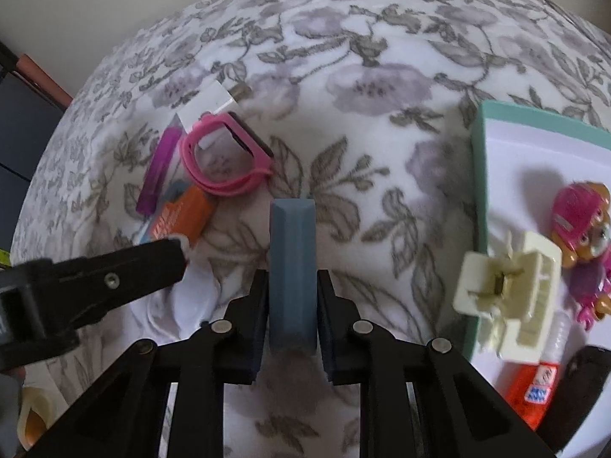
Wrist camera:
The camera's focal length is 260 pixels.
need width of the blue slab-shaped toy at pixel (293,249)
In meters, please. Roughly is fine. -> 0.02 meters
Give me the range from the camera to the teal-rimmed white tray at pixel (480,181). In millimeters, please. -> 98 millimeters
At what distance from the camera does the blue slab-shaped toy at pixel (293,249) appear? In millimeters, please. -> 103 millimeters
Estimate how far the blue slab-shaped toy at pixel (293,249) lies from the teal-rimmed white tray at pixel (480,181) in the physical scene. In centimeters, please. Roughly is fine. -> 9 centimeters
